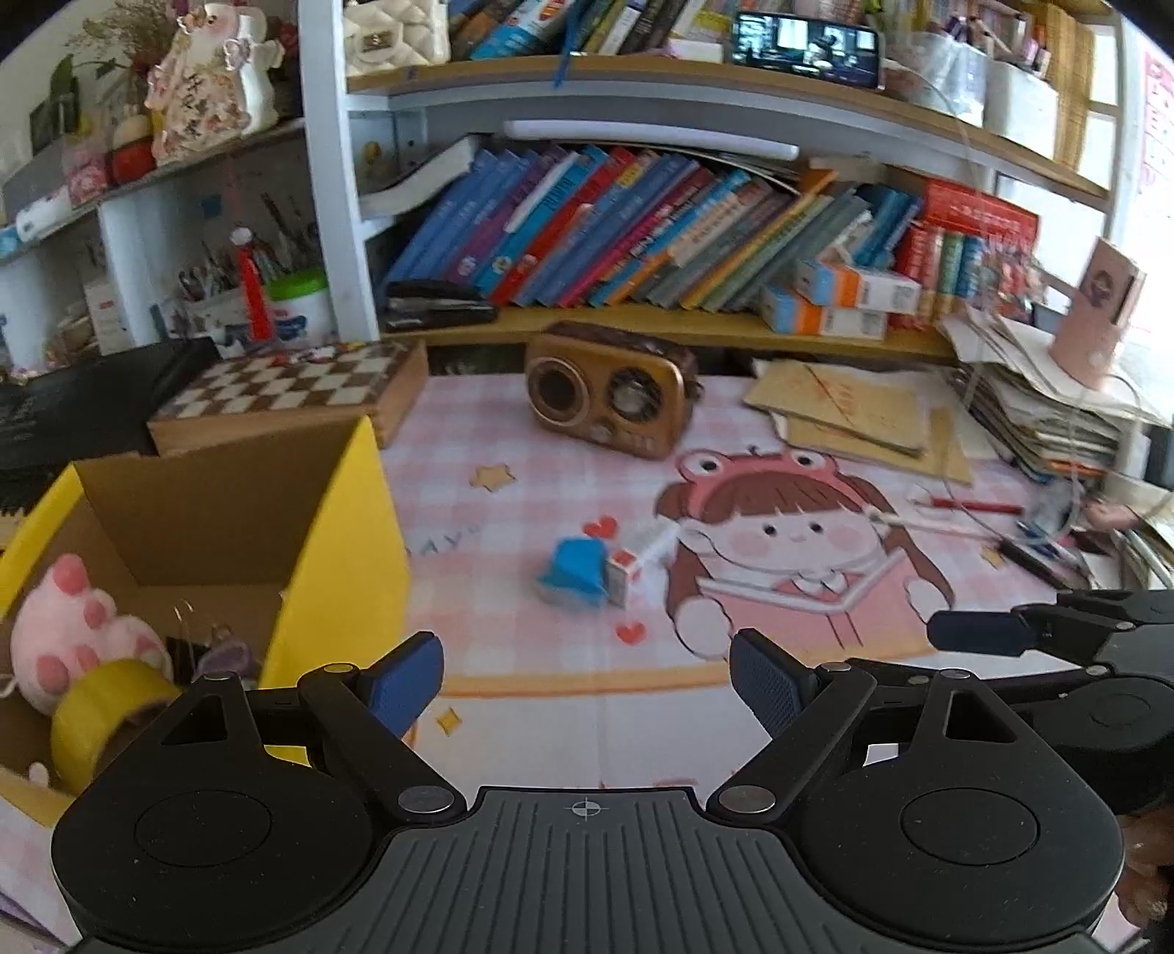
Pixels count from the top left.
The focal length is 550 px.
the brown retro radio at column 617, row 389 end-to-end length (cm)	13.7
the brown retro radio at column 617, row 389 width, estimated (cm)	9.1
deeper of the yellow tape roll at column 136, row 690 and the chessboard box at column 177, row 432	chessboard box
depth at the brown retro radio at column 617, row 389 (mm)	405
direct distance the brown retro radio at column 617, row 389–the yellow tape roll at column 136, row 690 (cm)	36.6
